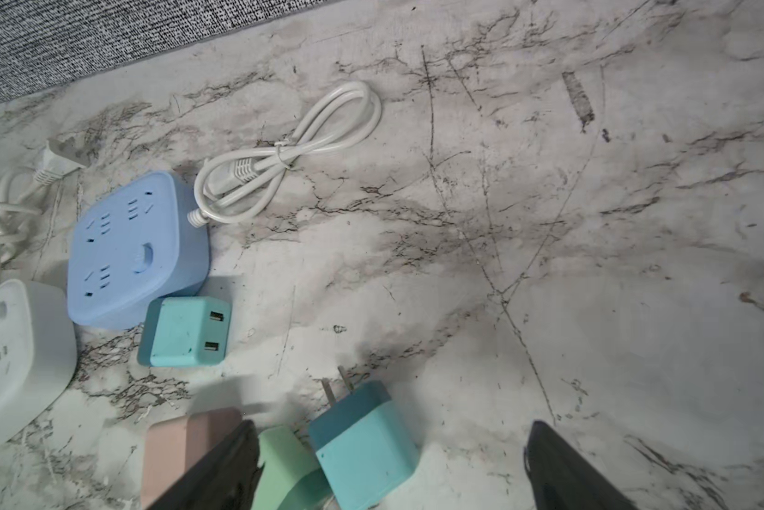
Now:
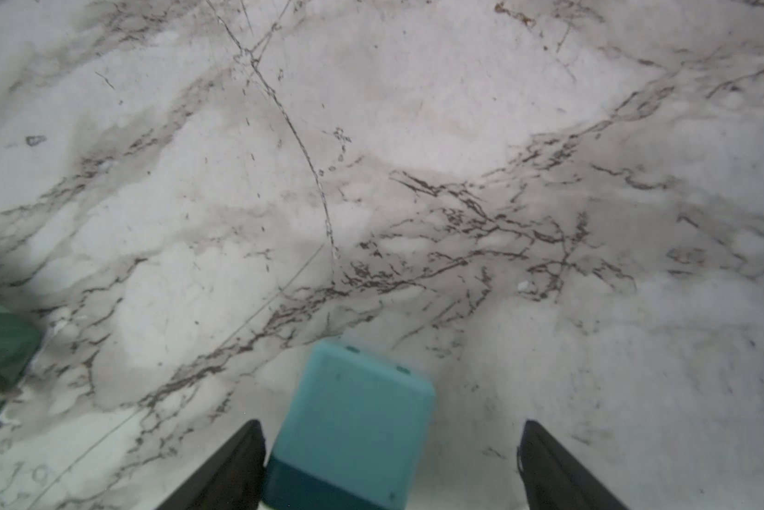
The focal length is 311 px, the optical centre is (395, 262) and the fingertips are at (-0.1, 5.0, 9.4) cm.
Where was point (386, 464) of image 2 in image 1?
out of view
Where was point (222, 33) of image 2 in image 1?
[479, 272]
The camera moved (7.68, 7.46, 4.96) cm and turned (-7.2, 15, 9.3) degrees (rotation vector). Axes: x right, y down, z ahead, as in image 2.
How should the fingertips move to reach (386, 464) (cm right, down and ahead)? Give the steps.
Match in image 1: out of view, so can't triangulate
Estimated depth ≈ 8.3 cm
Right of the camera ≈ -0.2 cm
Down from the camera ≈ 5.0 cm
From the fingertips = (right, down, depth) − fingertips = (-0.2, 5.0, 8.3) − (-0.1, 5.0, 9.4) = (-0.1, 0.0, -1.1) cm
Would closing now pinch that exact spot? yes
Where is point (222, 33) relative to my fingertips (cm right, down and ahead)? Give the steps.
Match in image 1: (479, 272)
Lens distortion: small
Without the rotation = (479, 272) rotated by (7.2, -15, -9.3) degrees = (393, 226)
Parallax in y = 226 − 33 = 193 px
Pixels from centre = 226 − 262 = -36 px
Depth = (focal length × move down − pixels from centre × move ahead) ÷ parallax = (311 × 7.46 − (-36) × 4.96) ÷ 193 = (2320.06 − (-178.56)) ÷ 193 = 2498.62 ÷ 193 = 12.9 cm
Right of the camera ≈ -7.1 cm
Down from the camera ≈ -8.9 cm
From the fingertips = (right, down, depth) − fingertips = (-7.1, -8.9, 12.9) − (-0.1, 5.0, 9.4) = (-7.0, -13.9, 3.5) cm
Would closing now pinch that exact spot? no
